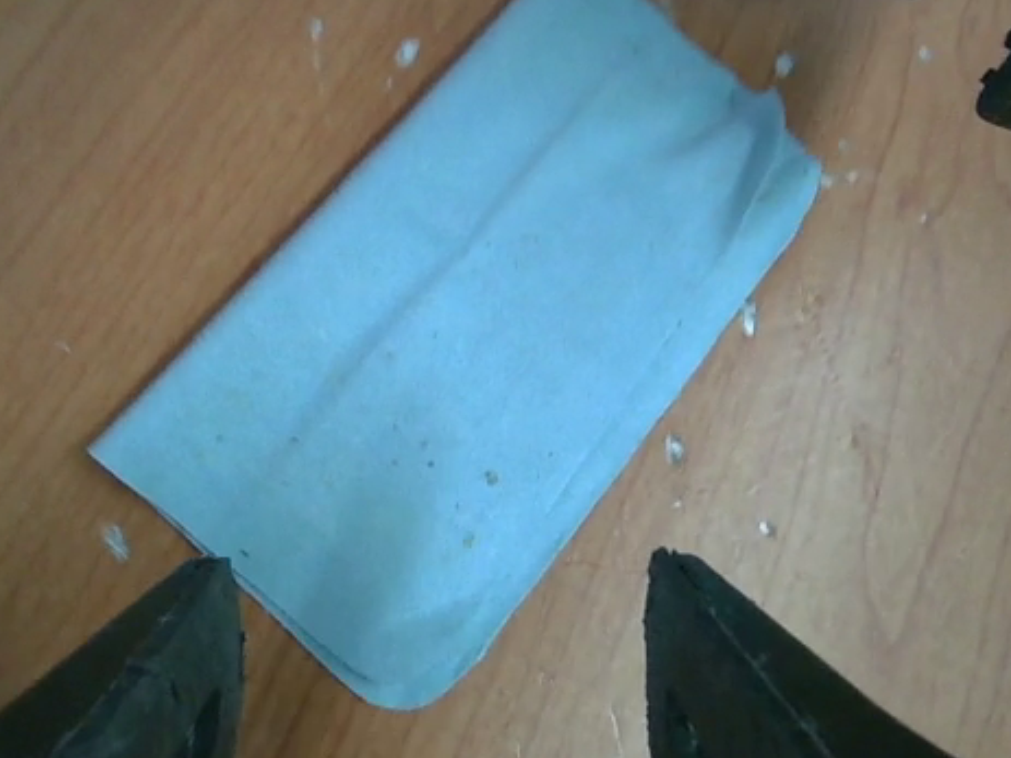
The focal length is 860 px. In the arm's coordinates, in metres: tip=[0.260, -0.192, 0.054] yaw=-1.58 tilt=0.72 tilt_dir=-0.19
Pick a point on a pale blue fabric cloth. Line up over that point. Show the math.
Pale blue fabric cloth: pixel (389, 431)
Going straight down, the gripper lands at: (398, 585)
Gap right in the image: about -0.001 m
Gap up in the image: about 0.026 m
Image right, in the arm's axes = (cos(yaw), sin(yaw)) = (cos(-1.58), sin(-1.58)) = (-0.009, -1.000)
Image up, in the arm's axes = (-sin(yaw), cos(yaw)) = (1.000, -0.009)
Move = gap right * image right + gap up * image up = -0.001 * (-0.009, -1.000) + 0.026 * (1.000, -0.009) = (0.026, 0.001) m
Target = tip + move = (0.260, -0.192) + (0.026, 0.001) = (0.286, -0.191) m
Length of the move = sqrt(0.026^2 + 0.001^2) = 0.026 m
Lined up already (within 0.02 m)? 0.026 >= 0.02, so no
